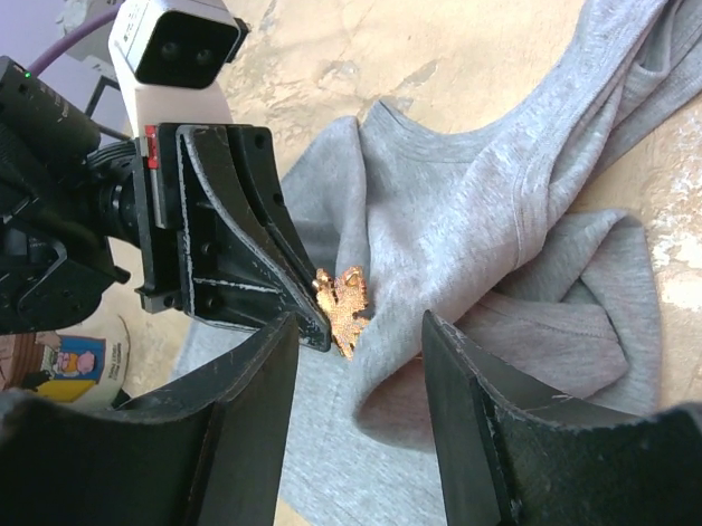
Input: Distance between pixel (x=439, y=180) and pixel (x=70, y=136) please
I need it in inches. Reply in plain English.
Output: As the crow flies, pixel (x=439, y=180) to pixel (x=70, y=136) is 8.1in.
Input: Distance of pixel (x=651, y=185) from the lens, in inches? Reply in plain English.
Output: Pixel (x=651, y=185) appears at a camera distance of 7.6in.
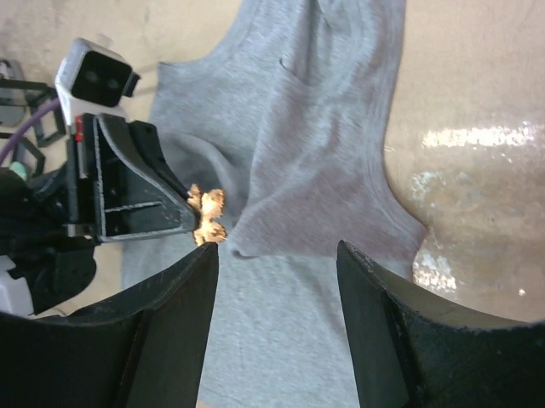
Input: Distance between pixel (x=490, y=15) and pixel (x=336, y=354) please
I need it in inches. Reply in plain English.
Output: As the crow flies, pixel (x=490, y=15) to pixel (x=336, y=354) is 10.9in.
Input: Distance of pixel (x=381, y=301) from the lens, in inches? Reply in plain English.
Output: Pixel (x=381, y=301) appears at a camera distance of 3.3in.
